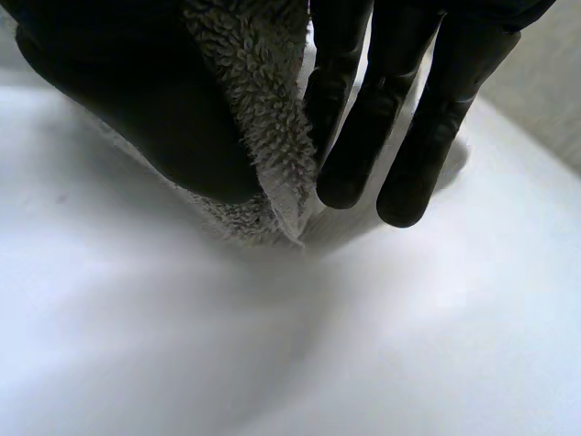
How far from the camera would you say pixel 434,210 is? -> 315 millimetres.
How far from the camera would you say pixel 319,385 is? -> 185 millimetres.
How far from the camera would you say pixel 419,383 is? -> 202 millimetres.
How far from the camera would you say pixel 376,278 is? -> 246 millimetres.
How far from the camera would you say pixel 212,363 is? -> 182 millimetres.
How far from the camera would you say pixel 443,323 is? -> 236 millimetres.
